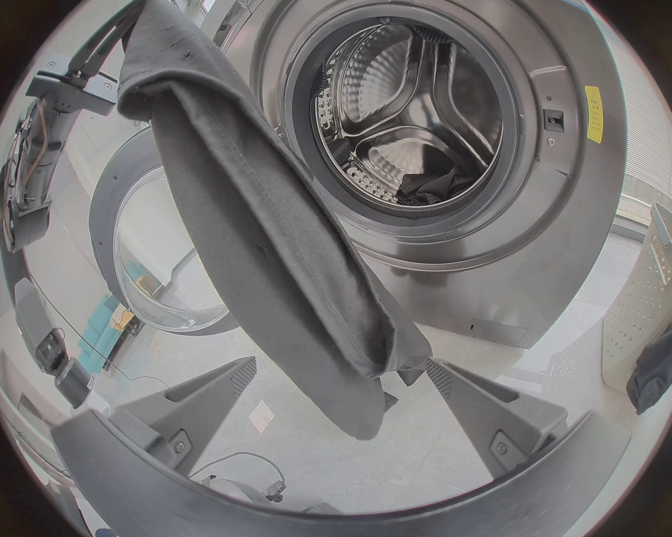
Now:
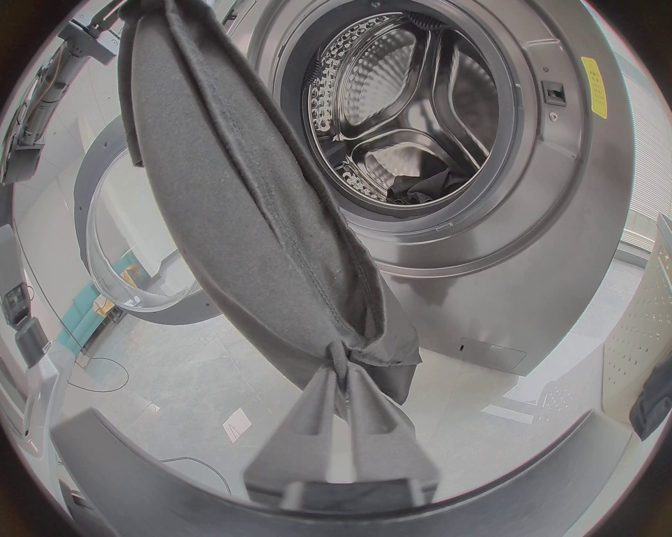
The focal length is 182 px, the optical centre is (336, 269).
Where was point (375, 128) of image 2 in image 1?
[377, 125]
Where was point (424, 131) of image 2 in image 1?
[426, 127]
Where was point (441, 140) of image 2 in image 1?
[442, 134]
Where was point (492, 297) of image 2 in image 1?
[495, 285]
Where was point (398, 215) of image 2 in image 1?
[410, 217]
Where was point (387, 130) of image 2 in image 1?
[389, 127]
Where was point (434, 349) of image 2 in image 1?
[447, 328]
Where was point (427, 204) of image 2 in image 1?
[436, 206]
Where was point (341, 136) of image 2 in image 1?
[343, 133]
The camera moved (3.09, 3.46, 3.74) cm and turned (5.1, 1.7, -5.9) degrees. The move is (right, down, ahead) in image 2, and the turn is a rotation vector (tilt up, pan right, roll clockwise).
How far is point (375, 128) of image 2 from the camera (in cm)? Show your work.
Same point in image 1: (377, 125)
Lens distortion: too large to triangulate
Estimated depth ≈ 40.3 cm
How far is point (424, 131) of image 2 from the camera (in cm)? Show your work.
Same point in image 1: (426, 127)
Lens distortion: too large to triangulate
Estimated depth ≈ 33.3 cm
